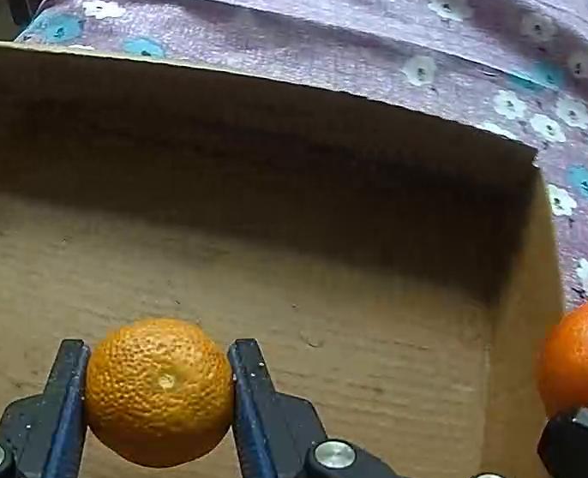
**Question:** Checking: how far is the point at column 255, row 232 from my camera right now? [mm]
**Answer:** Approximately 176mm

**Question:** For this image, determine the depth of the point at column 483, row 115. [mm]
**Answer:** Approximately 242mm

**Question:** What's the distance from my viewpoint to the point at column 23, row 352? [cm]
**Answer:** Approximately 14.1cm

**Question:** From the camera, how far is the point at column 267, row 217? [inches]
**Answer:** Approximately 7.1in

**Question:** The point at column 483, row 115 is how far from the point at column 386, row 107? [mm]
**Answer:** Approximately 103mm

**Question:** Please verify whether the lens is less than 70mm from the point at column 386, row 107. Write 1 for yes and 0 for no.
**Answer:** 0

